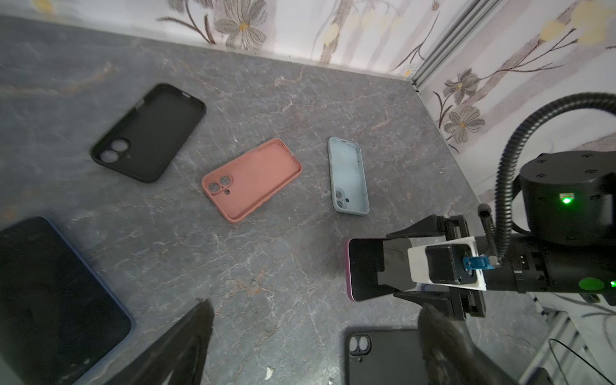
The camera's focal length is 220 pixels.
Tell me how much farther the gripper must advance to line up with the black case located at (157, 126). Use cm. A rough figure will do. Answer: 25 cm
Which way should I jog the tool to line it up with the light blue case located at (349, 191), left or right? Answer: Right
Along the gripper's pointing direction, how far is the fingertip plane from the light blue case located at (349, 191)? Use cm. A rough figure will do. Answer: 30 cm
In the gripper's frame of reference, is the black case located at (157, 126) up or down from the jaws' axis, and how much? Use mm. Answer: Up: 27 mm
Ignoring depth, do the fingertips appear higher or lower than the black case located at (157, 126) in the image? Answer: Lower
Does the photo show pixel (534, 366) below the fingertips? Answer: Yes
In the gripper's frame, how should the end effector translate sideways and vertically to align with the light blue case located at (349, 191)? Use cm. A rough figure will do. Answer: Right: 7 cm / down: 10 cm
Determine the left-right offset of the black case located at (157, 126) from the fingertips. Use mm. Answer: Left: 220 mm
